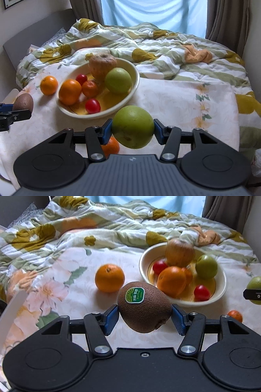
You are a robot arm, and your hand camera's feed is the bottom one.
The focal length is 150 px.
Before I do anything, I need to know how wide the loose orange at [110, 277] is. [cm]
about 5.7 cm

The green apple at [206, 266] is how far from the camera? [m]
about 0.299 m

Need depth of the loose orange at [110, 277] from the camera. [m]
about 0.258 m

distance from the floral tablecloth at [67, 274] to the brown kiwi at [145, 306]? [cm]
about 26.0 cm

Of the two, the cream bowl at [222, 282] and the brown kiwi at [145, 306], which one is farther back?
the cream bowl

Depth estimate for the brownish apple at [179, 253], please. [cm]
about 30.7 cm

